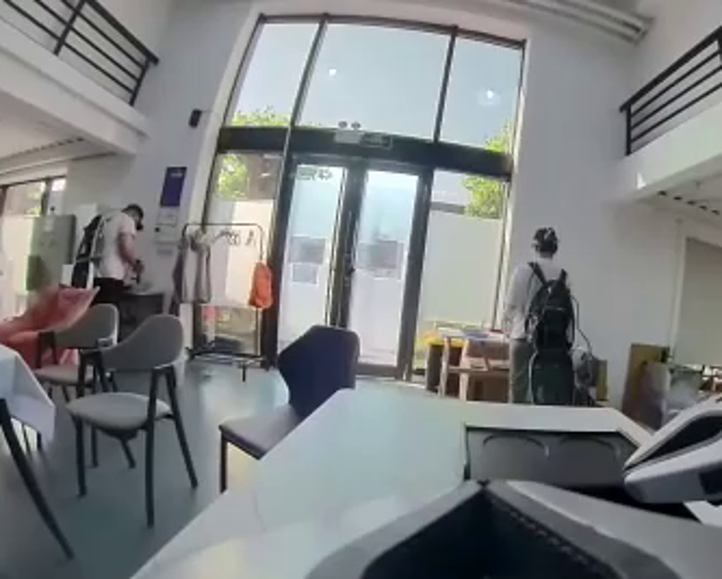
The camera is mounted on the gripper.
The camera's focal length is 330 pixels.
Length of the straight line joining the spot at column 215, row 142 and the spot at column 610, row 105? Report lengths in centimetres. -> 479.6 cm
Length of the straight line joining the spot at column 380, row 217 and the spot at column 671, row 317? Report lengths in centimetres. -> 380.6 cm
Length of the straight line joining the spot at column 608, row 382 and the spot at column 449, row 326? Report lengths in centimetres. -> 204.6 cm
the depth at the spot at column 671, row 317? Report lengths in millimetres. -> 2798 mm
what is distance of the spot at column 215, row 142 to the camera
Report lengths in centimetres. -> 395.2 cm
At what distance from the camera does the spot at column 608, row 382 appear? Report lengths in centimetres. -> 294.3 cm
